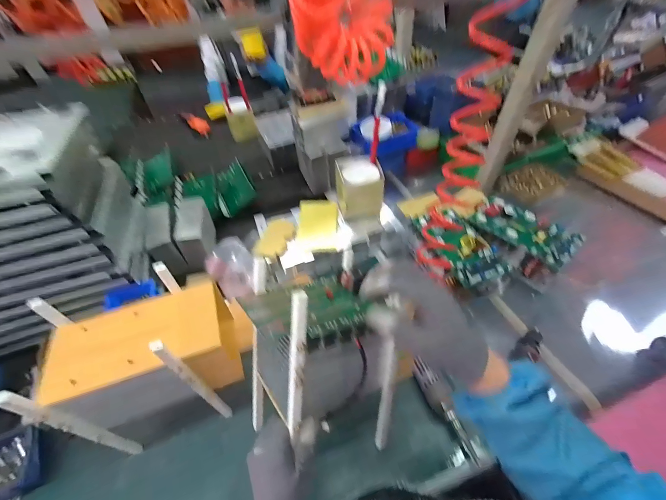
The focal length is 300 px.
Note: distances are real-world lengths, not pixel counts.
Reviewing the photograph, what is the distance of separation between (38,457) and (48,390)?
0.263 meters

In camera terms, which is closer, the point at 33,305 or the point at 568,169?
the point at 33,305

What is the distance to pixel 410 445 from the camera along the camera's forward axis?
0.537m

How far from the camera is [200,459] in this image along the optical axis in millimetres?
523

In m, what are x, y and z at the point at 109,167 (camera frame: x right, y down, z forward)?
(-0.519, -0.191, 0.698)

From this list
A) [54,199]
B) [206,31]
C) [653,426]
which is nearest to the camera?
[54,199]

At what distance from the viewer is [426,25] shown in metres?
1.063

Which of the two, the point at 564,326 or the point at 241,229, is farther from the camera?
the point at 241,229

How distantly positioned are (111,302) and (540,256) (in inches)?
37.17

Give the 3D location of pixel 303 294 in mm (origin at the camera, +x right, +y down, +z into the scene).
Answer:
(-32, 48, 324)

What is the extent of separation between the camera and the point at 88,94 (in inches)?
47.32

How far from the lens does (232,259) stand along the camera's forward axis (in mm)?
720

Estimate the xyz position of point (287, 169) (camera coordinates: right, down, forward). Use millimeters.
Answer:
(-172, -306, 1140)

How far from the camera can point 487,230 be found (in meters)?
0.737

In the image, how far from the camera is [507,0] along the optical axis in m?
0.399

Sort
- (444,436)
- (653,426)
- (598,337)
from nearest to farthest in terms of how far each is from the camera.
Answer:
(444,436) < (653,426) < (598,337)

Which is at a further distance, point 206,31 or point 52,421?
point 206,31

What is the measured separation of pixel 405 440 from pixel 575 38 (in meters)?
2.398

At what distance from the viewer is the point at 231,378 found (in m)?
0.495

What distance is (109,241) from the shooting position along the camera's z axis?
0.586 meters

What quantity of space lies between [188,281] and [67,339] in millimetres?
347

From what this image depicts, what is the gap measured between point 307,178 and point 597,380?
3.061 feet

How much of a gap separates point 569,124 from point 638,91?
0.333 meters
